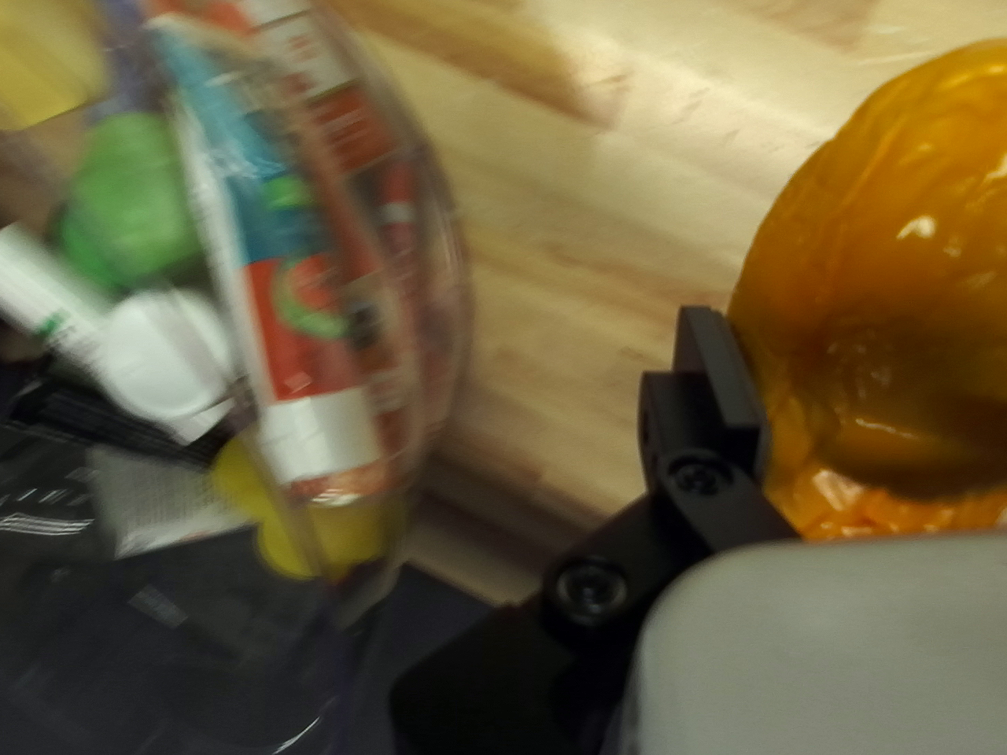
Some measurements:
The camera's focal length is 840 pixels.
If a fog effect that thickens with distance were added to this image, which of the yellow fruit near (962, 233) or the white cap near (165, 356) would stay more clearly visible?
A) the white cap B) the yellow fruit
B
Going from the top of the image toward the bottom, which do you get to later: the yellow fruit near (962, 233) or the white cap near (165, 356)?
A) the yellow fruit B) the white cap
B
A horizontal line sweeps down the photo from the top edge. Which of the yellow fruit near (962, 233) or the white cap near (165, 356) does it touch first?
A) the yellow fruit B) the white cap
A
Suppose this picture is shown in an ordinary, unmirrored preview. Does the white cap near (165, 356) appear on the left or right side of the yellow fruit near (962, 233)?
A) left B) right
A
Which direction, left or right, is a sideways-moving arm going if it passes over the white cap near (165, 356) before the yellow fruit near (962, 233)?
A) right B) left
A
